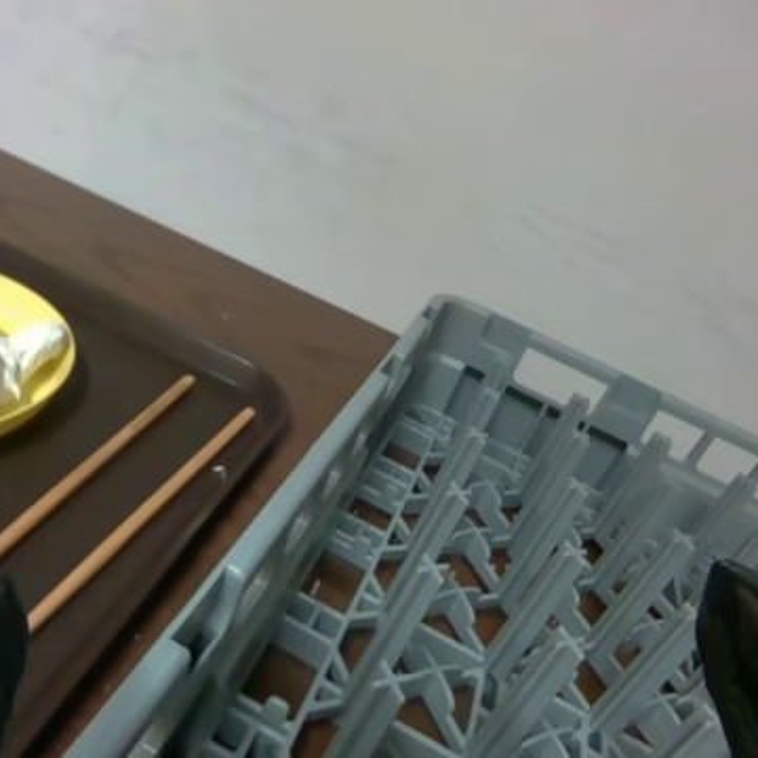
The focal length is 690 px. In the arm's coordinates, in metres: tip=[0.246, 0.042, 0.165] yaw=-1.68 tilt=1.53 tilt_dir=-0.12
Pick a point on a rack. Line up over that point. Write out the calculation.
Rack: pixel (565, 569)
Going straight down, the gripper lands: below the image
Gap right in the image ≈ 0.133 m
Gap up in the image ≈ 0.158 m
Image right, in the arm's axes = (cos(yaw), sin(yaw)) = (cos(-1.68), sin(-1.68)) = (-0.109, -0.994)
Image up, in the arm's axes = (-sin(yaw), cos(yaw)) = (0.994, -0.109)
Move = gap right × image right + gap up × image up = 0.133 × (-0.109, -0.994) + 0.158 × (0.994, -0.109) = (0.143, -0.149) m
New position = tip + move = (0.246, 0.042) + (0.143, -0.149) = (0.389, -0.107) m
Length of the move = √(0.143² + (-0.149)²) = 0.207 m
Lined up before the move (within 0.02 m)? 0.207 ≥ 0.02, so no
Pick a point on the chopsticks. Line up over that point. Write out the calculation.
Chopsticks: pixel (140, 519)
Going straight down, the gripper lands: below the image
Gap right in the image ≈ -0.053 m
Gap up in the image ≈ 0.187 m
Image right, in the arm's axes = (cos(yaw), sin(yaw)) = (cos(-1.68), sin(-1.68)) = (-0.109, -0.994)
Image up, in the arm's axes = (-sin(yaw), cos(yaw)) = (0.994, -0.109)
Move = gap right × image right + gap up × image up = -0.053 × (-0.109, -0.994) + 0.187 × (0.994, -0.109) = (0.192, 0.032) m
New position = tip + move = (0.246, 0.042) + (0.192, 0.032) = (0.438, 0.074) m
Length of the move = √(0.192² + 0.032²) = 0.195 m
Lined up before the move (within 0.02 m)? 0.195 ≥ 0.02, so no
